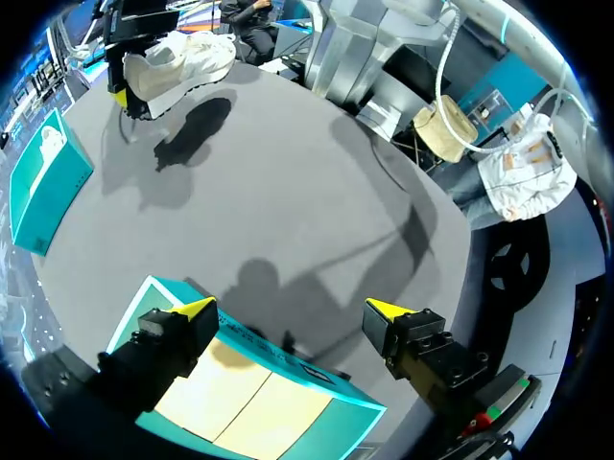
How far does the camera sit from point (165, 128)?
38.0 cm
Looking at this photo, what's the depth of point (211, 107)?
42.8 cm
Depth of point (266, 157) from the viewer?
42.0 cm
